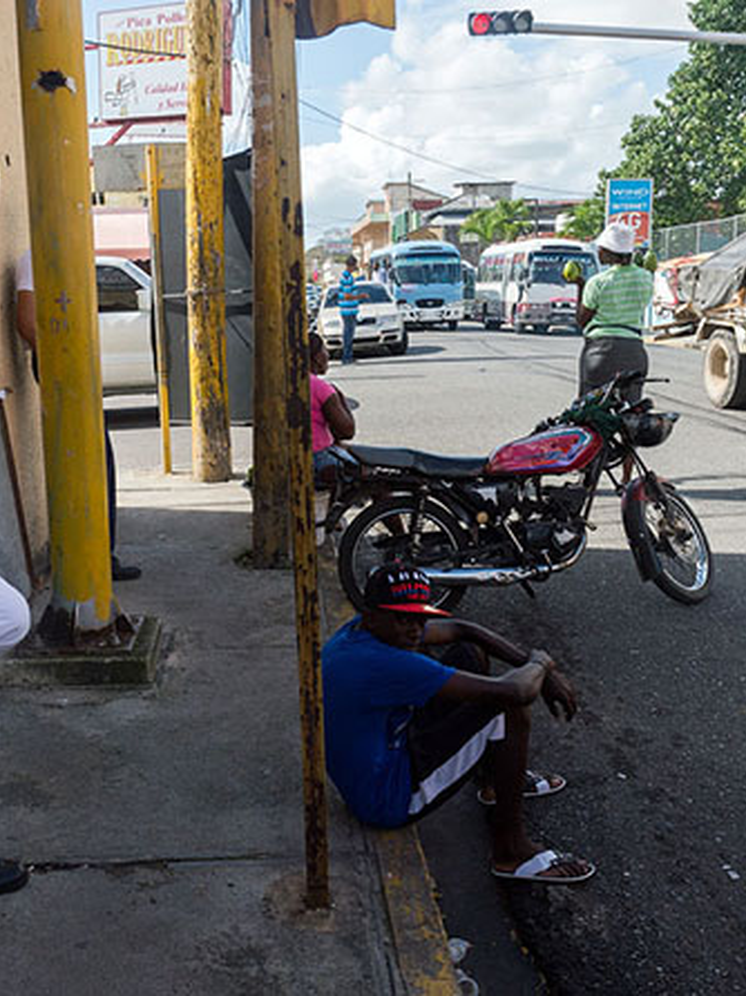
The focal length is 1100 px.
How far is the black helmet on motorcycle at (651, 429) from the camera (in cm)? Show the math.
Edge pixels: (623, 421), (677, 421)
True size: about 28.1 cm
Apparent size = 677 - 623 = 54 px
Depth = focal length * true size / apparent size = 1100 * 28.1 / 54 = 572.4 cm
